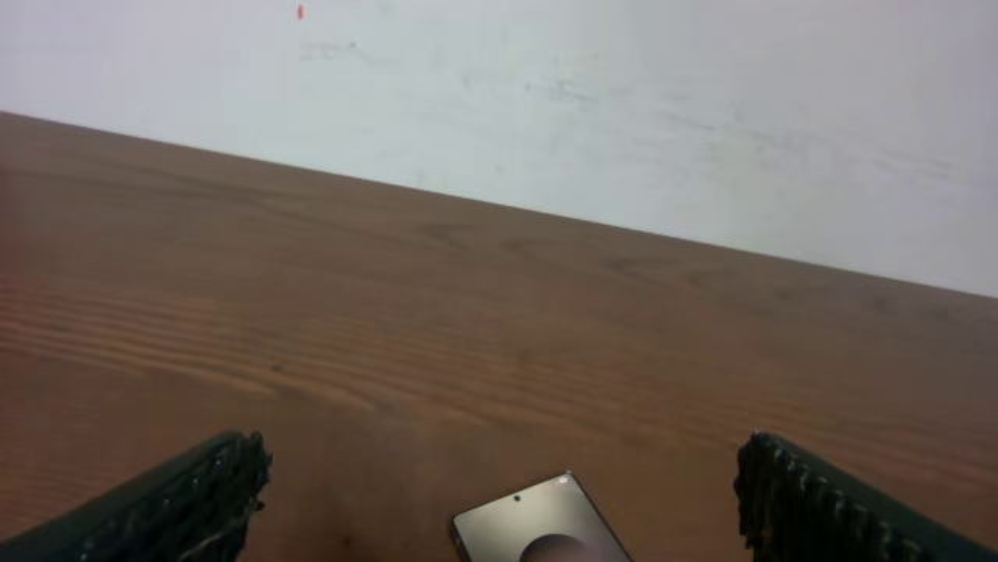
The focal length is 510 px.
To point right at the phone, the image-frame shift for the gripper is down.
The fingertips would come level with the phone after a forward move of 109 mm.
